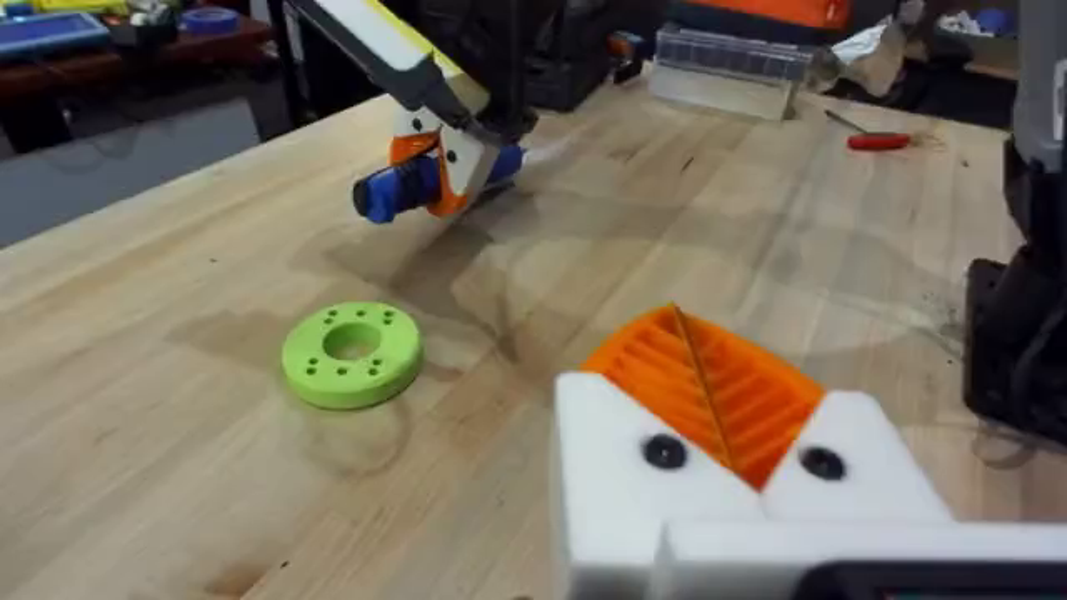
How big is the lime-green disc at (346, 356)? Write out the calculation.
Actual size ≈ 8.7 cm
Opposite edges: (282, 356), (420, 356)
Apparent size = 420 - 282 = 138 px
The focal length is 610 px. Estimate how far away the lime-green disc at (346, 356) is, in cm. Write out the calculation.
Distance from the camera = focal length · actual size / apparent size = 610 · 8.7 / 138 = 38.5 cm
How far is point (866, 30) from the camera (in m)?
1.363
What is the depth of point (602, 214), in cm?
58.6
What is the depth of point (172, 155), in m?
1.454
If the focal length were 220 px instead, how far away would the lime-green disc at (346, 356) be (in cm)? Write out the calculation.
Distance from the camera = focal length · actual size / apparent size = 220 · 8.7 / 138 = 13.9 cm
